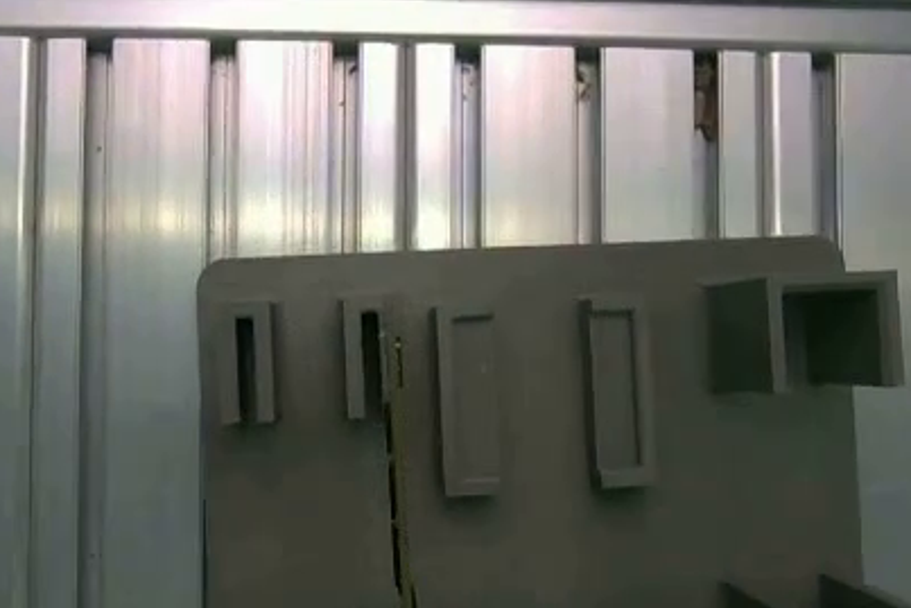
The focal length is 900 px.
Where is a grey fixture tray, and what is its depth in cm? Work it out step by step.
Pixel: (634, 459)
Opposite edges: (207, 534), (858, 514)
Span in the image = √((858 − 207)² + (534 − 514)²) = 651 px
Actual span ≈ 20.7 cm
Distance from the camera = focal length × actual span / span in the image = 900 × 20.7 / 651 = 28.6 cm
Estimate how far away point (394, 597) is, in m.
0.276
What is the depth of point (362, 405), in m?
0.268
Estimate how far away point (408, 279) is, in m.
0.281
